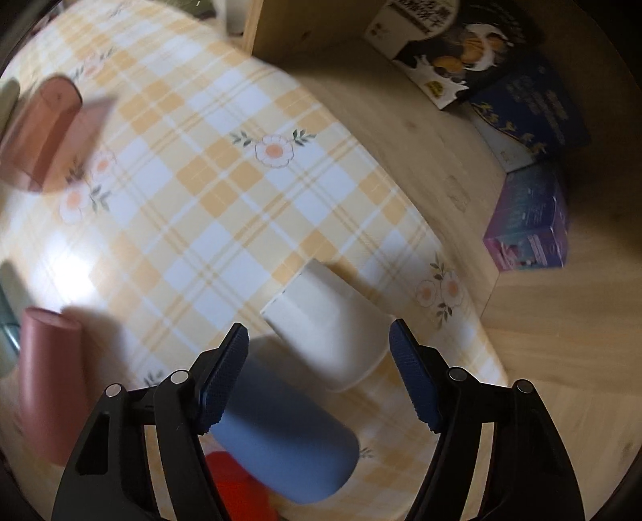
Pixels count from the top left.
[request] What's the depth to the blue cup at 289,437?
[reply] ~109 mm
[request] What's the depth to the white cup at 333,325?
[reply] ~125 mm
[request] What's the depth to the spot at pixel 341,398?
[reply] ~185 mm
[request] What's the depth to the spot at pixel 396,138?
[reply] ~249 mm
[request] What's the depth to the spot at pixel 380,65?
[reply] ~256 mm
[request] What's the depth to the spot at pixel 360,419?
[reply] ~189 mm
